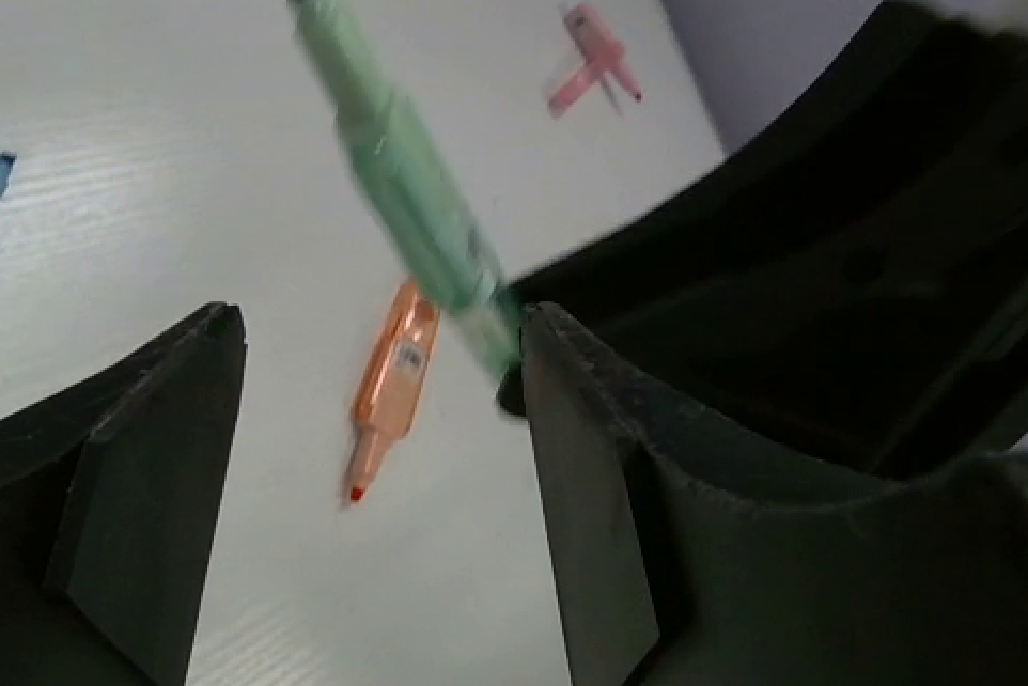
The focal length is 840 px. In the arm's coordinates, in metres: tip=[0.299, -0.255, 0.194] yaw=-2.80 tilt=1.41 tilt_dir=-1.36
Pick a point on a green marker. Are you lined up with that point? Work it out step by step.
Green marker: at (398, 167)
Going straight down, the gripper lands at: (42, 473)
Error right in the image ≈ -0.001 m
Error up in the image ≈ 0.027 m
Image right, in the arm's axes = (cos(yaw), sin(yaw)) = (cos(-2.80), sin(-2.80)) = (-0.942, -0.335)
Image up, in the arm's axes = (-sin(yaw), cos(yaw)) = (0.335, -0.942)
Move = error right × image right + error up × image up = -0.001 × (-0.942, -0.335) + 0.027 × (0.335, -0.942) = (0.010, -0.025) m
Target = tip + move = (0.299, -0.255) + (0.010, -0.025) = (0.309, -0.280) m
Length of the move = √(0.010² + (-0.025)²) = 0.027 m
Lined up (within 0.02 m)? 0.027 ≥ 0.02, so no
